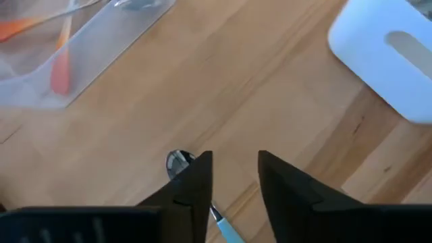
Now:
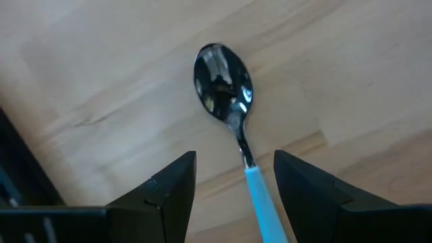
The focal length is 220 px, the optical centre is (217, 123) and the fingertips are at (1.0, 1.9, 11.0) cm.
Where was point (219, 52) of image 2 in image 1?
[178, 153]
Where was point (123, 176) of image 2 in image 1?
out of view
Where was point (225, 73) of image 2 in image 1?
[185, 164]
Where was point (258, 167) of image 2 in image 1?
[225, 218]
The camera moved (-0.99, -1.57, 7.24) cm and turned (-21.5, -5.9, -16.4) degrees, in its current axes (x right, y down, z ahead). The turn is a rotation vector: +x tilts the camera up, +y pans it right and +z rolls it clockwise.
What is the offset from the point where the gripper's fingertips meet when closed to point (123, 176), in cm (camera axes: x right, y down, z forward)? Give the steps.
Same point in image 1: out of view, so can't triangulate
Estimated depth ≈ 13.9 cm
Right of the camera = (x - centre x) * depth / focal length = (123 - 217) * 13.9 / 220 = -5.9 cm
Down from the camera = (y - centre y) * depth / focal length = (176 - 123) * 13.9 / 220 = 3.3 cm
Offset = (right, down, depth) - fingertips = (-5.9, 3.3, 13.9) - (1.0, 1.9, 11.0) = (-6.9, 1.4, 2.9) cm
Would closing now pinch that exact spot? no
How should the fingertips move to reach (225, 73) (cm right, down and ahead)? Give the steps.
Same point in image 1: (185, 164)
Lens distortion: small, but the shift is too small to rely on once the turn is undone
Estimated depth ≈ 10.9 cm
Right of the camera = (x - centre x) * depth / focal length = (225 - 217) * 10.9 / 220 = 0.4 cm
Down from the camera = (y - centre y) * depth / focal length = (73 - 123) * 10.9 / 220 = -2.5 cm
Offset = (right, down, depth) - fingertips = (0.4, -2.5, 10.9) - (1.0, 1.9, 11.0) = (-0.6, -4.4, -0.1) cm
Would closing now pinch that exact spot? no
